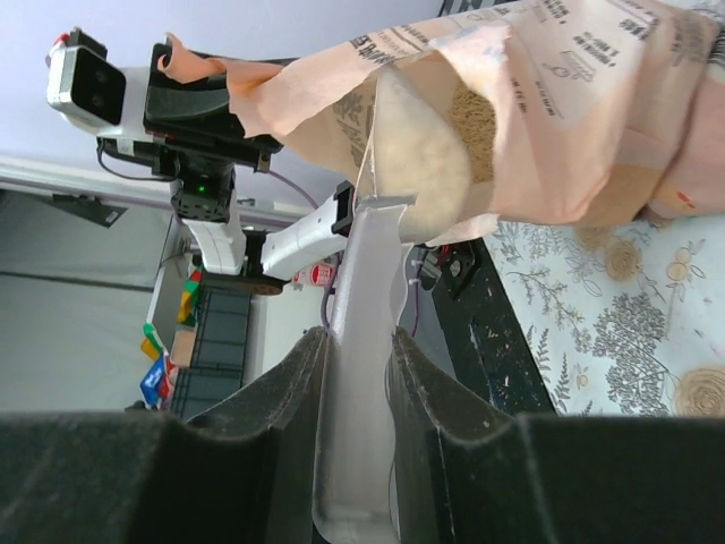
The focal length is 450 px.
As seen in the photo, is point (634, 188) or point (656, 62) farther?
point (634, 188)

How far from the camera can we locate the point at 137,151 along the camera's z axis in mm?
397

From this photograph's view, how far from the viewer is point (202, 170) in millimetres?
434

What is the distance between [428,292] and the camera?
0.607 m

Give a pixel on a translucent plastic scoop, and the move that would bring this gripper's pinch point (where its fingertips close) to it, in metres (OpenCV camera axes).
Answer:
(419, 169), offset (0.023, -0.061, 0.024)

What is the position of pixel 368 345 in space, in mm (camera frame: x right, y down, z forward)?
(2, 20, 133)

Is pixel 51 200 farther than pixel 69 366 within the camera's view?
No

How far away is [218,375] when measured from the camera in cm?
243.2

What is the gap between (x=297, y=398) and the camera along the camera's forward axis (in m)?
0.086

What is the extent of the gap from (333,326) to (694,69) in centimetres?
21.5

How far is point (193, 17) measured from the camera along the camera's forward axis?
0.656 m

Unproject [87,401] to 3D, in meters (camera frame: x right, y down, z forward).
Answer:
(-1.544, 0.700, 2.472)

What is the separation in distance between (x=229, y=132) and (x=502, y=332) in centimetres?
30.6

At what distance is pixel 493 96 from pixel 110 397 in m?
2.883

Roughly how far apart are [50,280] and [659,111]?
11.450 feet

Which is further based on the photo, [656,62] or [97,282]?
[97,282]

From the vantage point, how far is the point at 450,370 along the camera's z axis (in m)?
0.523

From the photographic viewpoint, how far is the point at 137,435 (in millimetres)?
34
